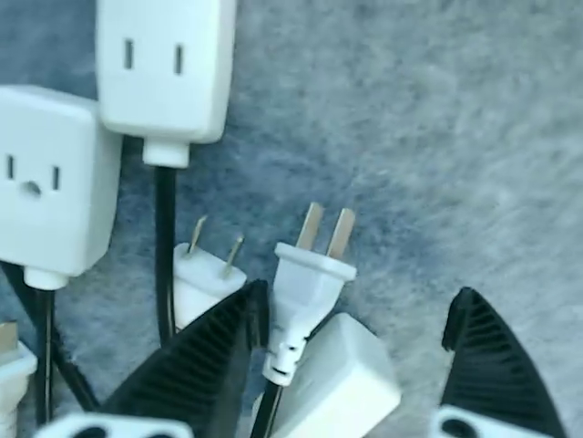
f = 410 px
<question>Tell me how far into the scene the plug at (307, 275) sits, measured from the camera.</question>
<answer>Roughly 4.5in.</answer>
<question>How far back from the lens is point (542, 160)?</question>
<answer>Roughly 4.8in.</answer>
<question>how far is the plug at (307, 275) from point (227, 203) in real life</question>
<answer>Roughly 1.4in.</answer>
<question>what depth is point (195, 238) at</question>
<answer>Roughly 5.1in.</answer>
<question>Depth reading at point (227, 203)?</question>
<answer>Roughly 5.1in.</answer>
<question>Range to point (382, 367)?</question>
<answer>Roughly 4.6in.</answer>
<question>what is distance of point (317, 372) to the camera</question>
<answer>Roughly 4.6in.</answer>
